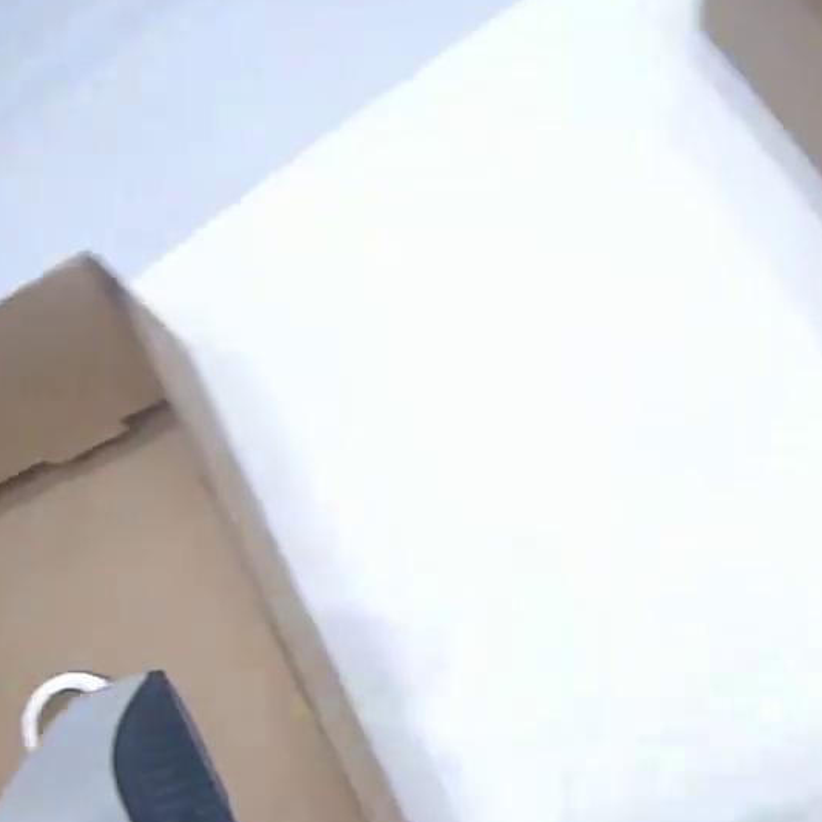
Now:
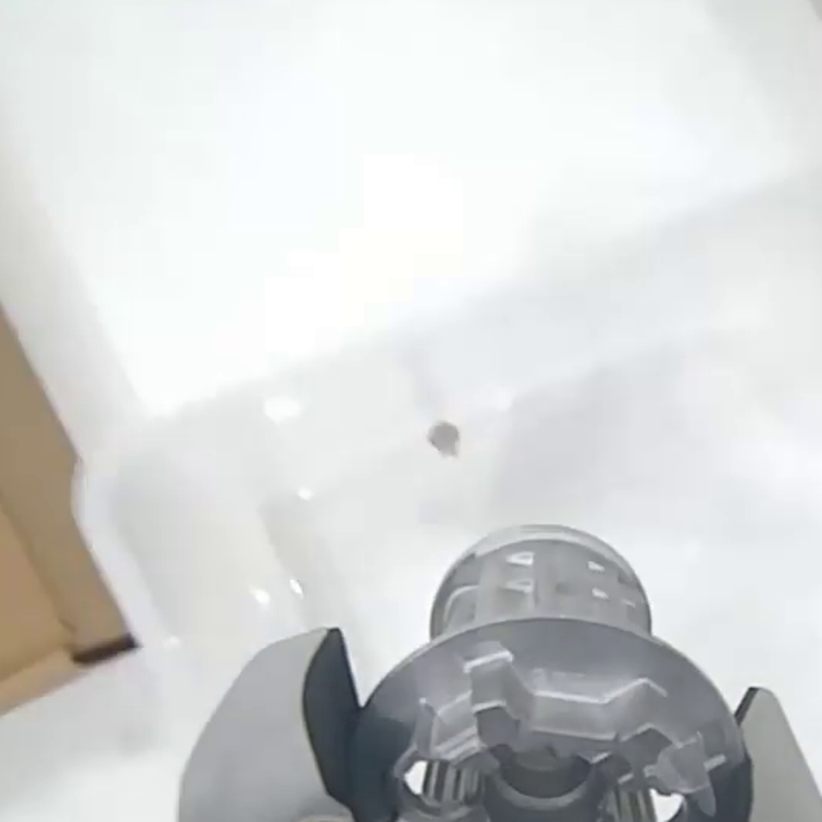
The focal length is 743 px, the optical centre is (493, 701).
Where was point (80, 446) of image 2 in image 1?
[401, 805]
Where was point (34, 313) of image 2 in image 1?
[371, 700]
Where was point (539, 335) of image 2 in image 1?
[792, 717]
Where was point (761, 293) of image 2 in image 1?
out of view
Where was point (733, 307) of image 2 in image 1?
out of view
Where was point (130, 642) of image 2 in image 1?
out of view
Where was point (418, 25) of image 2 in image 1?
[690, 489]
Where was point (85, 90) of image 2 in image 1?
[424, 535]
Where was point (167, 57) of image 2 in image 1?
[491, 513]
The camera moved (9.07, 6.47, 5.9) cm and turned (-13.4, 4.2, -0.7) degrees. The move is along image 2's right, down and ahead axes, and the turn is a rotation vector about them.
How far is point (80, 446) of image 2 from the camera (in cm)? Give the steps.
Match in image 1: (401, 805)
Lens distortion: too large to triangulate
Depth by eye ~ 27.6 cm
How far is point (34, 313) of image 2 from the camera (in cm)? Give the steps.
Match in image 1: (371, 700)
Lens distortion: too large to triangulate
Depth by eye ~ 26.5 cm
